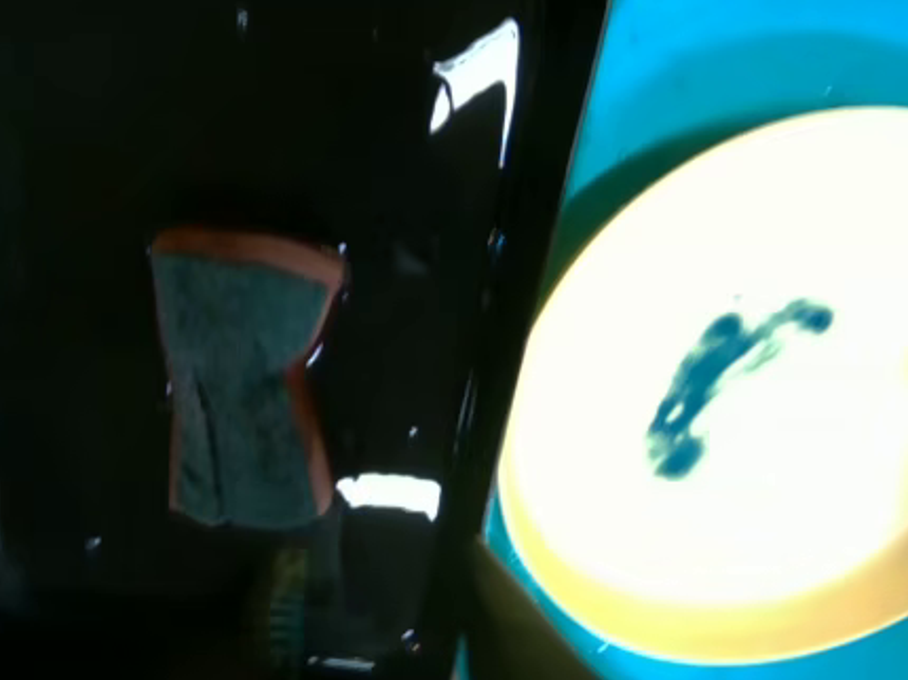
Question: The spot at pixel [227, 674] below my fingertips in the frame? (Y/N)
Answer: Y.

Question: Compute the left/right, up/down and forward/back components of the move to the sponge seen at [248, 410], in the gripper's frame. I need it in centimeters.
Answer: Left 3.8 cm, then down 4.4 cm, then forward 10.5 cm.

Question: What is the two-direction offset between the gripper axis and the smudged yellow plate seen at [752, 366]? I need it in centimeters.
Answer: Right 12.5 cm, then down 4.0 cm.

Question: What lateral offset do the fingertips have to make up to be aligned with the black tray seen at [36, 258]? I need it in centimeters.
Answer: Left 10.8 cm.

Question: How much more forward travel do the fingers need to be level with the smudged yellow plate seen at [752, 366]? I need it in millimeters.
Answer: Approximately 126 mm.

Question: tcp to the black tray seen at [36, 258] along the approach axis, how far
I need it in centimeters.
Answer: Approximately 13.4 cm.

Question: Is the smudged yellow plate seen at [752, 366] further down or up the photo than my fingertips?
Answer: Up.

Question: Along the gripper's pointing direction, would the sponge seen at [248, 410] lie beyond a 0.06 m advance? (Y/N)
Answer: Y.

